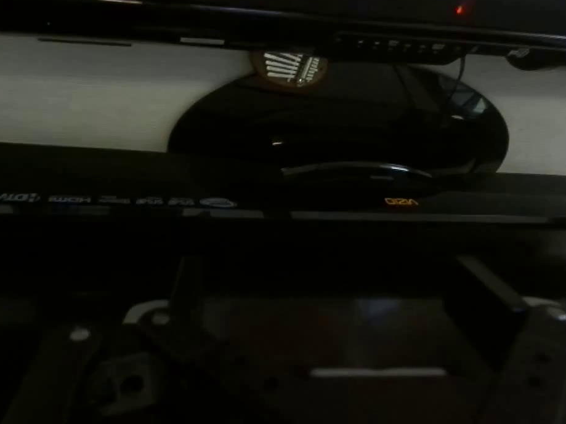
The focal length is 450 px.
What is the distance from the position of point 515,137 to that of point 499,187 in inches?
3.73

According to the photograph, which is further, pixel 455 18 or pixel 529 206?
pixel 529 206

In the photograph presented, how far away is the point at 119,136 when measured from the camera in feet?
1.403

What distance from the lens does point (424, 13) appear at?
0.355 metres

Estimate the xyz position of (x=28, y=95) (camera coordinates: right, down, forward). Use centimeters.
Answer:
(-22.4, -10.3, 38.0)

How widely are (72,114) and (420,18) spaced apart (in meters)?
0.305

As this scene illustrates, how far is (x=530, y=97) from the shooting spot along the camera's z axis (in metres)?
0.532

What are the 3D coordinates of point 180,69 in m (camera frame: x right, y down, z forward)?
(-0.093, -0.129, 0.402)

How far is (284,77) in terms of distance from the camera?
17.01 inches

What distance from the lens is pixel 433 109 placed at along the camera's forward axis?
50.3 cm

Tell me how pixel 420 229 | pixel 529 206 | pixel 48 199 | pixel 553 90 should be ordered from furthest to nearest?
1. pixel 553 90
2. pixel 529 206
3. pixel 420 229
4. pixel 48 199

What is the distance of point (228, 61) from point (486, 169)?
34.9 centimetres

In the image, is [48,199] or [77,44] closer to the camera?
[48,199]

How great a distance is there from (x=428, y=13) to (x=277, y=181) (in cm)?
17.9

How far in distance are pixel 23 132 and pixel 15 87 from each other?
45 mm

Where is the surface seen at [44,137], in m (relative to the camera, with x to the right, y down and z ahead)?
(-0.225, -0.071, 0.409)

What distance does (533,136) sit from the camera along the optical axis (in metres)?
0.571

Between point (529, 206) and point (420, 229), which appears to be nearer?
point (420, 229)

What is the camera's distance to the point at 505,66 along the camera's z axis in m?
0.493

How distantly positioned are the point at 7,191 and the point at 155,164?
0.118 m

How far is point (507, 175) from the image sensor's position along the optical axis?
0.545 metres

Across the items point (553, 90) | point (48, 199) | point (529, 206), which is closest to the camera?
point (48, 199)

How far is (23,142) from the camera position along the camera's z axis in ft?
1.335
